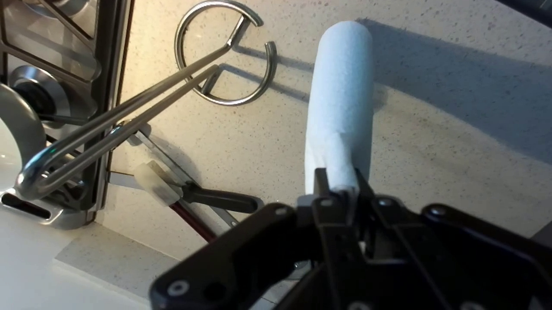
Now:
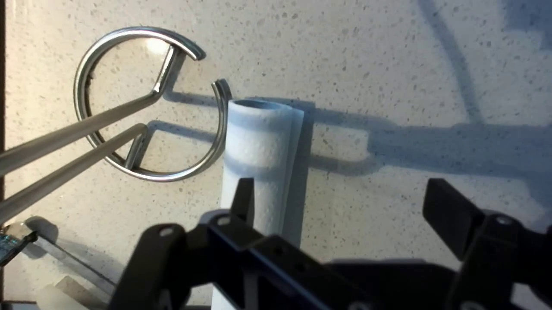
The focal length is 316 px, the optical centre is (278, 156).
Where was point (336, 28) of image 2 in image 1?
[353, 15]
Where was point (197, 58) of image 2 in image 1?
[257, 25]
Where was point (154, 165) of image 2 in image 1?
[219, 94]
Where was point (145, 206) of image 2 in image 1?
[210, 120]
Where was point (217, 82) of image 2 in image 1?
[268, 42]
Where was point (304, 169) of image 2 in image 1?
hidden
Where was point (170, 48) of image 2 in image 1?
[241, 16]
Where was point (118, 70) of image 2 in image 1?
[205, 26]
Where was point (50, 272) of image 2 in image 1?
[142, 156]
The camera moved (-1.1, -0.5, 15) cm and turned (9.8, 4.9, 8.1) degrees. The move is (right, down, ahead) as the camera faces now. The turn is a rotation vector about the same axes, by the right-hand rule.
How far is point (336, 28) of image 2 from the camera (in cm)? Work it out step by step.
Same point in image 1: (353, 15)
Lens distortion: small
Corrected for the turn = (353, 15) rotated by (-9.8, -4.9, -8.1) degrees = (306, 71)
Disparity in y = 71 - 28 = 43 px
Pixels from centre = 71 - 156 = -85 px
Depth = (focal length * move down - pixels from centre * move ahead) / disparity = (316 * (-0.5) - (-85) * 15) / 43 = (-158 - (-1275)) / 43 = 1117 / 43 = 26.0 cm
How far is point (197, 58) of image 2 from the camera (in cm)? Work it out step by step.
Same point in image 1: (257, 25)
Lens distortion: small
Corrected for the turn = (257, 25) rotated by (-9.8, -4.9, -8.1) degrees = (218, 89)
Disparity in y = 89 - 58 = 31 px
Pixels from centre = 89 - 156 = -67 px
Depth = (focal length * move down - pixels from centre * move ahead) / disparity = (316 * (-0.5) - (-67) * 15) / 31 = (-158 - (-1005)) / 31 = 847 / 31 = 27.3 cm
